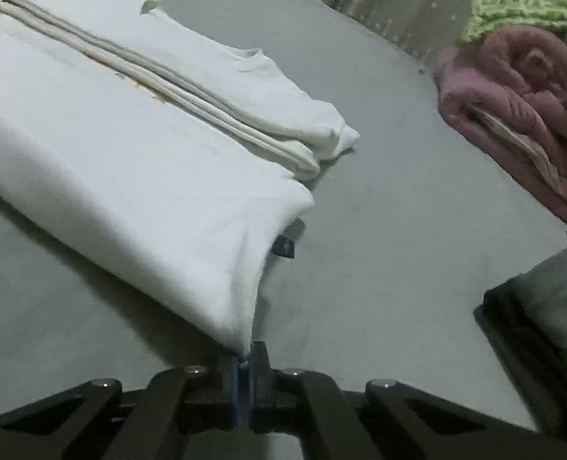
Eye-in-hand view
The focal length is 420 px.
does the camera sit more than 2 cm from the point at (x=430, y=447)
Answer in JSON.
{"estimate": true}
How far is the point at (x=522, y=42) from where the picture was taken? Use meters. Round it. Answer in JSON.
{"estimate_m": 0.64}
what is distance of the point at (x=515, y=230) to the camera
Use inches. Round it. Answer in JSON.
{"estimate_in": 18}
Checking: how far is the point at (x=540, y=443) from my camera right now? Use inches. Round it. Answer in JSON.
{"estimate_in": 2}
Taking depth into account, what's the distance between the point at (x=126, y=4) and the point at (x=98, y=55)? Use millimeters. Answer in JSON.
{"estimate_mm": 133}
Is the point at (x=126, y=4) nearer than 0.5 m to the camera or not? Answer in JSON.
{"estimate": true}
